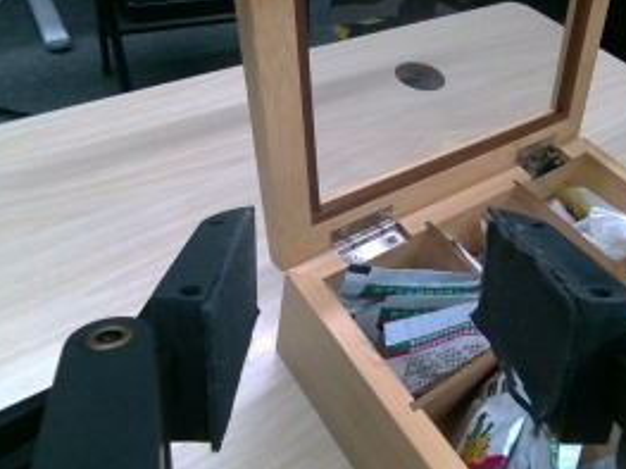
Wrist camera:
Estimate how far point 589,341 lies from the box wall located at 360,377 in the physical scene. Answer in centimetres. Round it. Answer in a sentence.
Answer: A straight line from the box wall located at 360,377 to point 589,341 would be 14 cm long.
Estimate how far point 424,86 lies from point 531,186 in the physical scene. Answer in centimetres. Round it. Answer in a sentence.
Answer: A straight line from point 531,186 to point 424,86 would be 11 cm long.
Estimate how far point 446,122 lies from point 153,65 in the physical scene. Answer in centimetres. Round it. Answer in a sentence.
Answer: A straight line from point 153,65 to point 446,122 would be 142 cm long.
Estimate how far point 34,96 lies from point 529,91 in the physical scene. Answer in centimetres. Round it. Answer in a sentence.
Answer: A straight line from point 529,91 to point 34,96 would be 142 cm long.
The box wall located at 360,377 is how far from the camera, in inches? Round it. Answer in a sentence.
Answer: The distance from the camera to the box wall located at 360,377 is 8 in.
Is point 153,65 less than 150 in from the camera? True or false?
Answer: true
